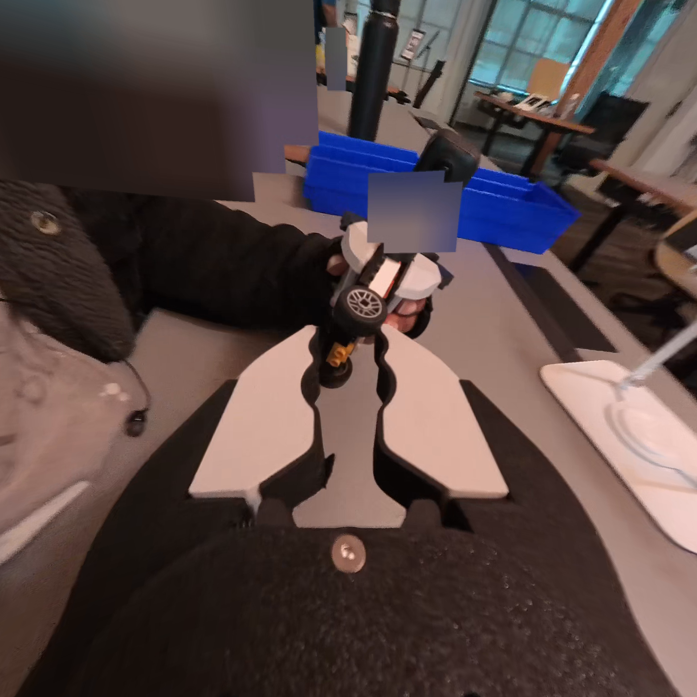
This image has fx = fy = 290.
Compared with the surface at 289,571, is the surface at 84,236 farther from the camera?
A) Yes
B) No

A

how far is the surface at 432,462 from the surface at 84,236 in real life
A) 17.3 cm
B) 38.6 cm
C) 25.8 cm

C

Tell me how far it is between the surface at 516,147 and the surface at 306,322.
A) 341.2 cm
B) 613.1 cm
C) 1980.4 cm
D) 1101.9 cm

B

How far off is the surface at 92,520 from whoever took this picture?
A) 20.3 cm
B) 12.3 cm
C) 33.5 cm
D) 7.5 cm

A

